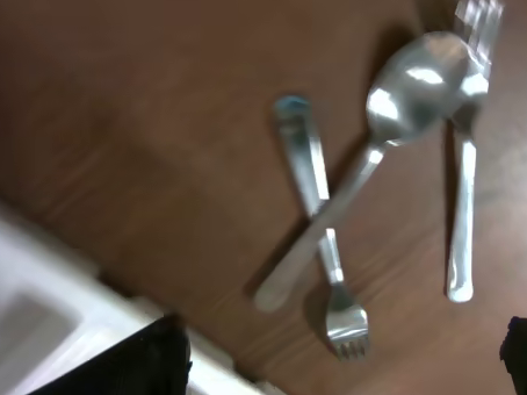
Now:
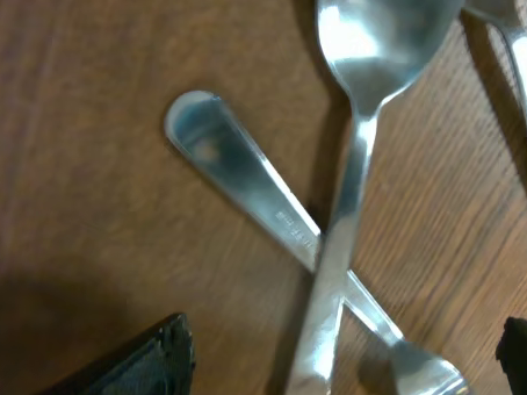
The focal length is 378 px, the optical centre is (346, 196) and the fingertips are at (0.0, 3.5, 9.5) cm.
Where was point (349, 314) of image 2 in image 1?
[318, 257]
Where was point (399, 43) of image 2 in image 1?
[410, 119]
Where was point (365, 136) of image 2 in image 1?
[372, 156]
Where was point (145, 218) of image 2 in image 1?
[235, 147]
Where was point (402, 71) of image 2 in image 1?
[406, 133]
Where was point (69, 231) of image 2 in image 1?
[190, 136]
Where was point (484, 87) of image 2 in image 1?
[444, 161]
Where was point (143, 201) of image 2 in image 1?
[240, 138]
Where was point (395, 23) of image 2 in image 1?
[411, 109]
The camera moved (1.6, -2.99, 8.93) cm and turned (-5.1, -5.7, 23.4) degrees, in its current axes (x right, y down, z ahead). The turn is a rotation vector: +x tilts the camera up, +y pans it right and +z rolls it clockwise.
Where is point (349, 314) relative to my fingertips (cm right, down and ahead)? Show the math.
Same point in image 1: (318, 257)
Lens distortion: small
Without the rotation = (318, 257) rotated by (5.1, 5.7, -23.4) degrees = (374, 222)
Parallax in y = 222 - 314 = -92 px
Pixels from centre = 222 - 196 = 26 px
Depth = (focal length × move down - pixels from centre × move ahead) / parallax = (378 × (-2.99) - 26 × 8.93) / (-92) = (-1130.22 - 232.18) / (-92) = -1362.4 / (-92) = 14.8 cm
Right of the camera = (x - centre x) × depth / focal length = (349 - 346) × 14.8 / 378 = 0.1 cm
Down from the camera = (y - centre y) × depth / focal length = (314 - 196) × 14.8 / 378 = 4.6 cm
From the fingertips = (right, down, depth) - fingertips = (0.1, 4.6, 14.8) - (0.0, 3.5, 9.5) = (0.1, 1.1, 5.3) cm
Between the fingers? no
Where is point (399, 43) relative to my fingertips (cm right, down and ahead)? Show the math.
Same point in image 1: (410, 119)
Lens distortion: small, but the shift is too small to rely on once the turn is undone
Depth by eye ≈ 11.3 cm
Right of the camera = (x - centre x) × depth / focal length = (399 - 346) × 11.3 / 378 = 1.6 cm
Down from the camera = (y - centre y) × depth / focal length = (43 - 196) × 11.3 / 378 = -4.6 cm
From the fingertips = (right, down, depth) - fingertips = (1.6, -4.6, 11.3) - (0.0, 3.5, 9.5) = (1.6, -8.1, 1.8) cm
Between the fingers? no
